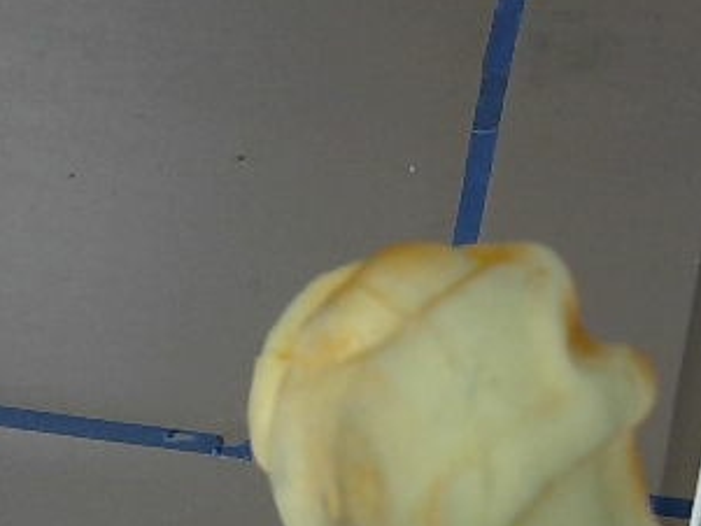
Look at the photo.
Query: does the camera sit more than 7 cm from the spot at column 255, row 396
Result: Yes.
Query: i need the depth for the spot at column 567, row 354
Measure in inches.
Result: 5.2
